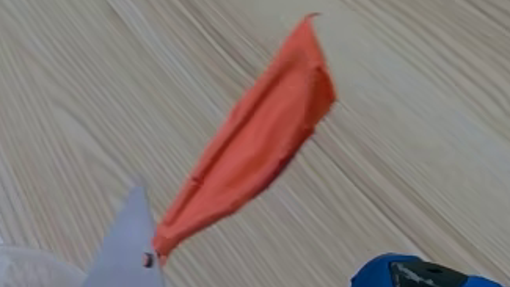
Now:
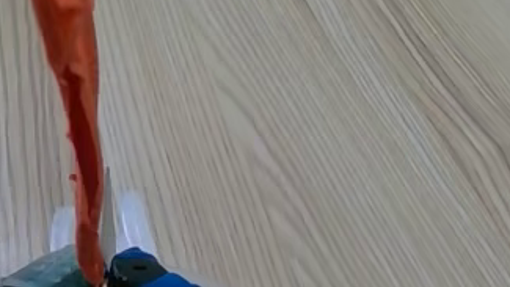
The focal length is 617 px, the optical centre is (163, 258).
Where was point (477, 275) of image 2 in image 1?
[286, 215]
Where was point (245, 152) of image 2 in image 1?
[82, 153]
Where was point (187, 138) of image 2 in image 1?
[30, 151]
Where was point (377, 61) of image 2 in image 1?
[184, 57]
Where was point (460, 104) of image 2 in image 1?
[256, 80]
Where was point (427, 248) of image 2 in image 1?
hidden
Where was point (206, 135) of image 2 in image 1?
[46, 145]
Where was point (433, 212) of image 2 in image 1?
hidden
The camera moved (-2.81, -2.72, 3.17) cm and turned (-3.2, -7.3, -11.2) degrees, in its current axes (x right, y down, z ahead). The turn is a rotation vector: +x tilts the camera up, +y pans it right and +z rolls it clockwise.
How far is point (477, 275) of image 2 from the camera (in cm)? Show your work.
Match in image 1: (286, 215)
Lens distortion: small
With the camera's turn undone = (286, 215) rotated by (3.2, 7.3, 11.2) degrees = (380, 212)
Shift in x = 380 − 477 = -97 px
Pixels from centre = 380 − 163 = 217 px
Depth = (focal length × move right − pixels from centre × move ahead) ÷ shift = (617 × (-2.81) − 217 × 3.17) ÷ (-97) = (-1733.77 − 687.89) ÷ (-97) = -2421.66 ÷ (-97) = 25.0 cm
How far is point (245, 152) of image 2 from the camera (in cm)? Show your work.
Match in image 1: (82, 153)
Lens distortion: small
With the camera's turn undone = (82, 153) rotated by (3.2, 7.3, 11.2) degrees = (185, 112)
Shift in x = 185 − 245 = -60 px
Pixels from centre = 185 − 163 = 22 px
Depth = (focal length × move right − pixels from centre × move ahead) ÷ shift = (617 × (-2.81) − 22 × 3.17) ÷ (-60) = (-1733.77 − 69.74) ÷ (-60) = -1803.51 ÷ (-60) = 30.1 cm
